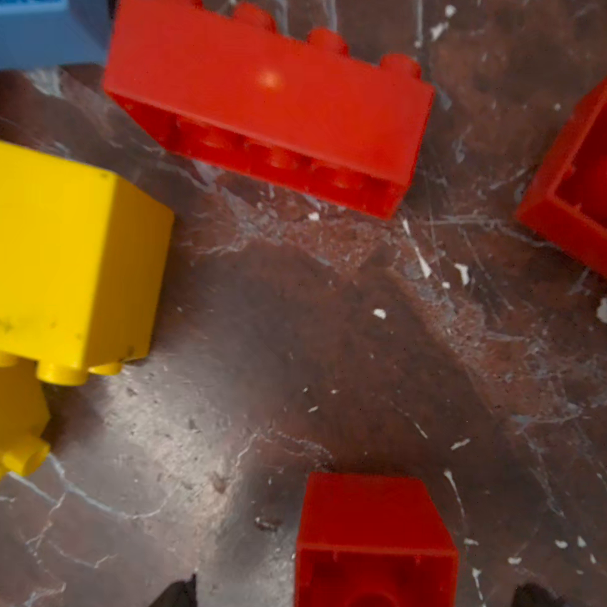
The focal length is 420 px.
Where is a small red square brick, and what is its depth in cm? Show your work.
Location: (373, 587)
Endpoints: (294, 587), (455, 595)
Size in pixels = sqrt((455 - 294)^2 + (595 - 587)^2) = 161 px
Actual size ≈ 3.1 cm
Distance = focal length * actual size / size in pixels = 420 * 3.1 / 161 = 8.1 cm
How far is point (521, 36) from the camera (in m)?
0.113
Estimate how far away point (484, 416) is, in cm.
12.2
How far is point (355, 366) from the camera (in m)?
0.120
